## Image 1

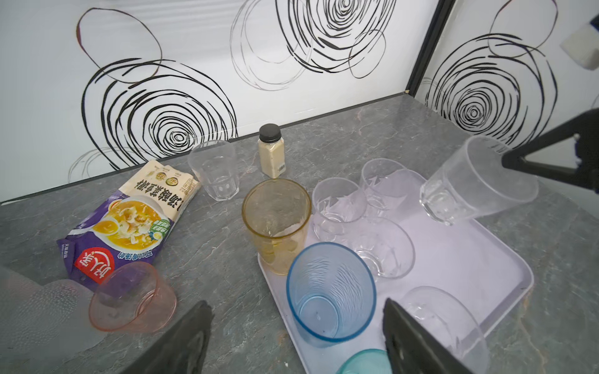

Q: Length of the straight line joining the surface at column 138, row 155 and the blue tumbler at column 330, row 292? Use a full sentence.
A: The 3D distance between the surface at column 138, row 155 and the blue tumbler at column 330, row 292 comes to 21.2 inches.
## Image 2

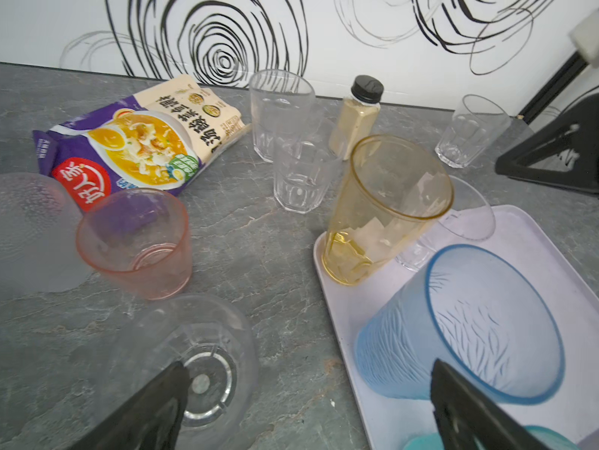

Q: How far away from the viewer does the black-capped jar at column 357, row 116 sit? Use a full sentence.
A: The camera's distance to the black-capped jar at column 357, row 116 comes out to 13.6 inches.
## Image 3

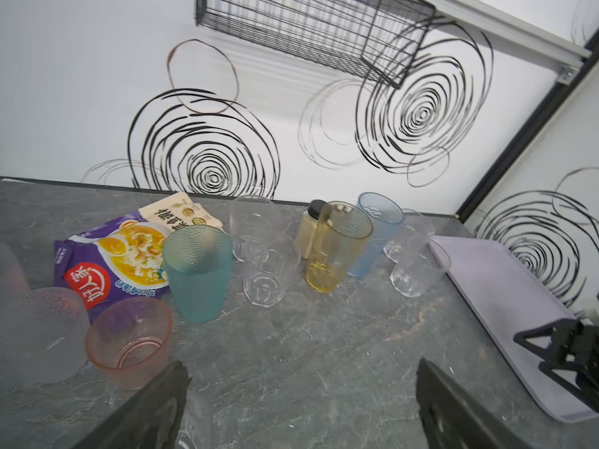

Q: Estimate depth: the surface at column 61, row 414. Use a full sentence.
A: The surface at column 61, row 414 appears at a camera distance of 10.1 inches.
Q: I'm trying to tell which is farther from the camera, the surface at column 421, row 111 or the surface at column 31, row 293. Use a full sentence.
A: Of the two, the surface at column 421, row 111 and the surface at column 31, row 293, the farther is the surface at column 421, row 111.
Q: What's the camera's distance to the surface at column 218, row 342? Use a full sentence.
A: The photo places the surface at column 218, row 342 at a depth of 13.6 inches.
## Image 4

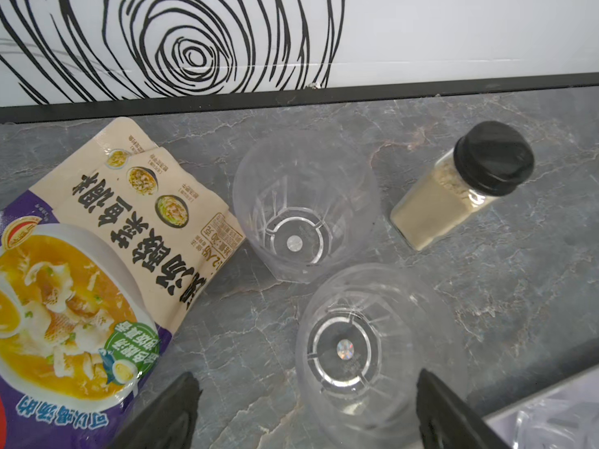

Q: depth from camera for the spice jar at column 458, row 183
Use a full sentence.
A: The camera sees the spice jar at column 458, row 183 at a depth of 6.6 inches.
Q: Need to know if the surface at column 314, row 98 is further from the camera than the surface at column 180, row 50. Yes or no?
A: yes
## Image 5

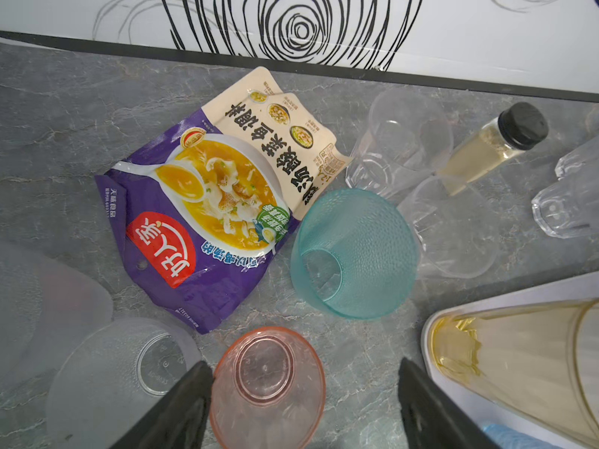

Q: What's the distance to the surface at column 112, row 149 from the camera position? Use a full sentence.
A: The camera is separated from the surface at column 112, row 149 by 10.5 inches.
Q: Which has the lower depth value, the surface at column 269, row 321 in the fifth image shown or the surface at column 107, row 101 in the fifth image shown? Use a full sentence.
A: Comparing the surface at column 269, row 321 in the fifth image shown with the surface at column 107, row 101 in the fifth image shown, the nearer to the camera is the surface at column 269, row 321 in the fifth image shown.
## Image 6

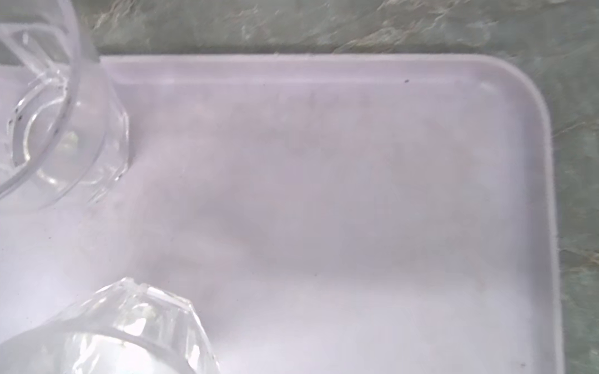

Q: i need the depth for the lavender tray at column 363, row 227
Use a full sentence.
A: The camera sees the lavender tray at column 363, row 227 at a depth of 7.9 inches.
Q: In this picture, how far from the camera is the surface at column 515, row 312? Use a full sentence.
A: Looking through the camera, the surface at column 515, row 312 is about 8.2 inches away.
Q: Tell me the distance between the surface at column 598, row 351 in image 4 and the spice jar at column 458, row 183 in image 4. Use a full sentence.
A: The segment joining the surface at column 598, row 351 in image 4 and the spice jar at column 458, row 183 in image 4 has a length of 8.3 inches.
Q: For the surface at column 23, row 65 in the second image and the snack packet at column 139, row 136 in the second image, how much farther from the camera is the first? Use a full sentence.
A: How much farther the surface at column 23, row 65 in the second image is than the snack packet at column 139, row 136 in the second image from the camera: 3.7 inches.
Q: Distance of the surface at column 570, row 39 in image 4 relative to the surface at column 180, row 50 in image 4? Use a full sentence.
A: Between the surface at column 180, row 50 in image 4 and the surface at column 570, row 39 in image 4, the distance is 18.1 inches.
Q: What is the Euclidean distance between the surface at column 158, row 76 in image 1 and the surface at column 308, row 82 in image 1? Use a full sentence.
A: The Euclidean distance from the surface at column 158, row 76 in image 1 to the surface at column 308, row 82 in image 1 measures 14.1 inches.
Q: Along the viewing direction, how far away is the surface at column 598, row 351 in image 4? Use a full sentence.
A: The camera is separated from the surface at column 598, row 351 in image 4 by 8.9 inches.
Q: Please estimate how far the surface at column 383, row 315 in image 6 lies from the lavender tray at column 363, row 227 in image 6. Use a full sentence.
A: The vector from the surface at column 383, row 315 in image 6 to the lavender tray at column 363, row 227 in image 6 has a length of 1.6 inches.
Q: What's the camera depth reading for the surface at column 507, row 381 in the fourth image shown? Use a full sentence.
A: The surface at column 507, row 381 in the fourth image shown lies at roughly 8.3 inches from the camera.
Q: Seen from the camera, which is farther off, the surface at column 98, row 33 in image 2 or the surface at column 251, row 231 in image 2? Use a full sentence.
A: Of the surface at column 98, row 33 in image 2 and the surface at column 251, row 231 in image 2, the one with the larger depth is the surface at column 98, row 33 in image 2.
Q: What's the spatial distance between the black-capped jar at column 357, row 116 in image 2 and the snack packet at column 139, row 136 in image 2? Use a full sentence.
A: The estimated distance from the snack packet at column 139, row 136 in image 2 to the black-capped jar at column 357, row 116 in image 2 is 11.1 inches.
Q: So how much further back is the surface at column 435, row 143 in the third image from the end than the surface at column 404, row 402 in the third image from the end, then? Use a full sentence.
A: Relative to the surface at column 404, row 402 in the third image from the end, the surface at column 435, row 143 in the third image from the end is further back by 3.5 inches.
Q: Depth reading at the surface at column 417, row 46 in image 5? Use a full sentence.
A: From the look of it, the surface at column 417, row 46 in image 5 is 14.5 inches from the camera.
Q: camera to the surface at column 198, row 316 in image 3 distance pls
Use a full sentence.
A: From the look of it, the surface at column 198, row 316 in image 3 is 13.5 inches from the camera.
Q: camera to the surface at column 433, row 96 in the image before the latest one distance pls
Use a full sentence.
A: Looking through the camera, the surface at column 433, row 96 in the image before the latest one is about 14.4 inches away.
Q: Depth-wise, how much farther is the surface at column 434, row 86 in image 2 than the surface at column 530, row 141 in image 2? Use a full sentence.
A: Taking the surface at column 530, row 141 in image 2 as the reference, the surface at column 434, row 86 in image 2 is farther away by 13.4 inches.
